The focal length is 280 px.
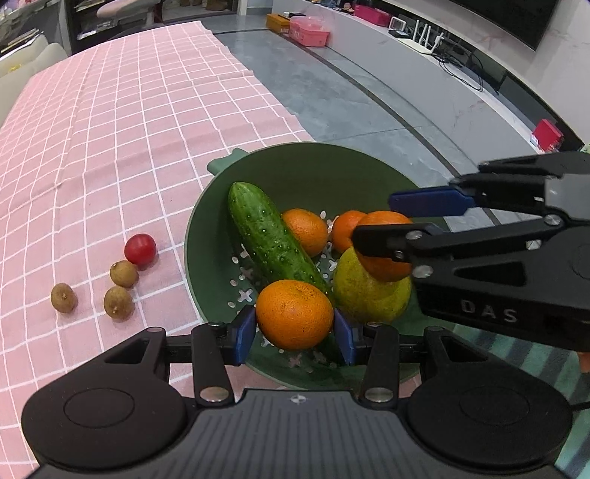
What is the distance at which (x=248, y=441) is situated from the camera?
4.3 cm

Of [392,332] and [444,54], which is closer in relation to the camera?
[392,332]

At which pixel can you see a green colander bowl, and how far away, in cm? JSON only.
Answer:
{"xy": [296, 165], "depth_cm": 23.2}

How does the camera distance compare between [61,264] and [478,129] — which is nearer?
[61,264]

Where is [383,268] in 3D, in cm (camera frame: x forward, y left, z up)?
(15.4, -5.1, -1.6)

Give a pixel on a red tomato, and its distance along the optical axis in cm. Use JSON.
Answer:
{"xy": [141, 249], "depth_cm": 21.4}

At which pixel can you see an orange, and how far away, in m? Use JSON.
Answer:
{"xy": [295, 315], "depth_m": 0.132}

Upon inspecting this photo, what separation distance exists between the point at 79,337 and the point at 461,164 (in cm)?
139.4

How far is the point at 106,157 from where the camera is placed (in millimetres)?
292

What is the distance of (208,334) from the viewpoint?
0.310 feet

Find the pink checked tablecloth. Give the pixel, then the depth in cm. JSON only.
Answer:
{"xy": [128, 127], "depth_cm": 32.7}

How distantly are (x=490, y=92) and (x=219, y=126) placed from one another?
1474 mm

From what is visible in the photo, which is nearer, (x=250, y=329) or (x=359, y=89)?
(x=250, y=329)

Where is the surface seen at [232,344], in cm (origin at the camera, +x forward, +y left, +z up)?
(9.9, 2.4, -4.0)

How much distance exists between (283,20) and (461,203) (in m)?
2.245

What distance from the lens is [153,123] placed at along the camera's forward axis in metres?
0.337

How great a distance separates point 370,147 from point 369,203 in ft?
2.905

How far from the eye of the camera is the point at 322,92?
4.038 feet

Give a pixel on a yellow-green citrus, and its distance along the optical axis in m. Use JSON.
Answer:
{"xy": [368, 300], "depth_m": 0.186}

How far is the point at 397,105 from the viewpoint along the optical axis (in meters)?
1.283

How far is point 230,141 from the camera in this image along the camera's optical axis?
0.331 metres

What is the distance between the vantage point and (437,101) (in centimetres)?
116.0

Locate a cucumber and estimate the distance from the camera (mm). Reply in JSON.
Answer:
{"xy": [270, 236], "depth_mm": 195}
